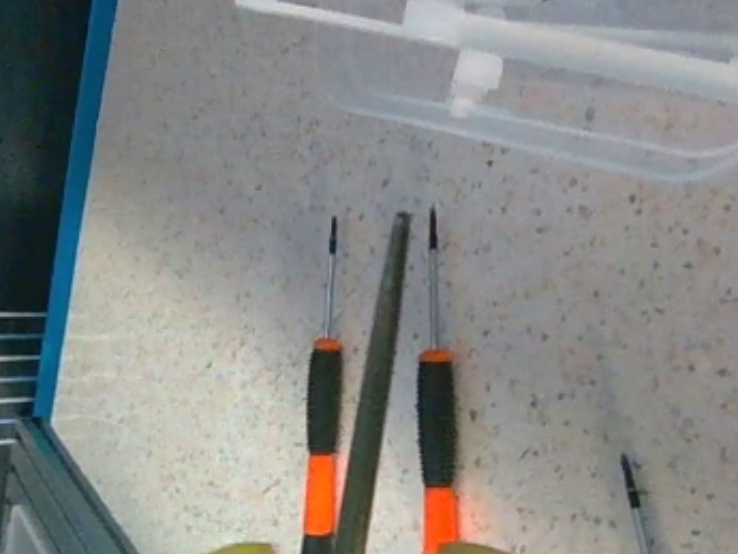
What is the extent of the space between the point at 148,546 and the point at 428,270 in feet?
0.906

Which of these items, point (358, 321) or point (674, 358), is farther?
point (358, 321)

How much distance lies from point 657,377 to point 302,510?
18.2 centimetres

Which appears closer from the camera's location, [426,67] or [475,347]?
[475,347]

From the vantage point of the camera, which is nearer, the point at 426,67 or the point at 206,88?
the point at 426,67

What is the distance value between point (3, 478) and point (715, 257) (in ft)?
2.043

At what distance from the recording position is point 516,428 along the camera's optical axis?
0.272 m

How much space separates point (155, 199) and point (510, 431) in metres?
0.287

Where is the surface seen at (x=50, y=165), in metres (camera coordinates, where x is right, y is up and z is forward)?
(-0.240, 0.084, 0.623)

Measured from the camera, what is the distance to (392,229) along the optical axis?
1.023 ft

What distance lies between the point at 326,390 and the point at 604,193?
14.0 centimetres

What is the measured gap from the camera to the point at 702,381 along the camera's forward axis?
224 mm

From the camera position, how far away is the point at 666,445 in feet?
0.760

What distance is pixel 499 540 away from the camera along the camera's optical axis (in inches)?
10.84

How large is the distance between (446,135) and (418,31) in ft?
0.577

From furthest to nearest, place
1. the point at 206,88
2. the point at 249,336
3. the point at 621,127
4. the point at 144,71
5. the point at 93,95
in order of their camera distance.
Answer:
1. the point at 93,95
2. the point at 144,71
3. the point at 206,88
4. the point at 249,336
5. the point at 621,127

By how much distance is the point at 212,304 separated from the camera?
0.428 metres

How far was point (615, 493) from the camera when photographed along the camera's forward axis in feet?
0.799

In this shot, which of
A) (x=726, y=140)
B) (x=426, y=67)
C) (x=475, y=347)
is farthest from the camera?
(x=426, y=67)

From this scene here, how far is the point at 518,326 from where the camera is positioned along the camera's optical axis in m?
0.273

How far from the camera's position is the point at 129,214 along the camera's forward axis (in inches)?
20.22

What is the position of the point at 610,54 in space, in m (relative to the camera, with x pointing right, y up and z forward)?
(0.035, 0.032, 0.123)

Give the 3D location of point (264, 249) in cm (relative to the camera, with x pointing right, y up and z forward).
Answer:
(-4.9, 1.3, 39.2)
